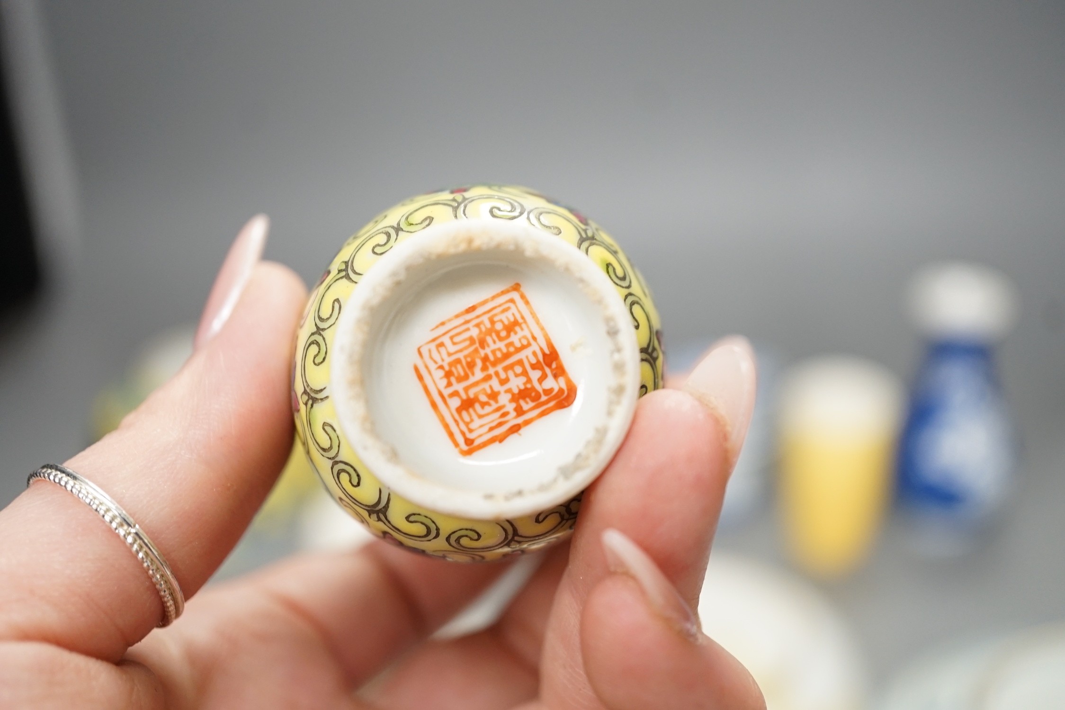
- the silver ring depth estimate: 5.6 inches
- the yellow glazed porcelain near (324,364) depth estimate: 5.6 inches
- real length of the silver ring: 0.8 inches
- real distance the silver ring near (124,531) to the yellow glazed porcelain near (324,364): 1.1 inches
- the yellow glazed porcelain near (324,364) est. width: 1.5 inches
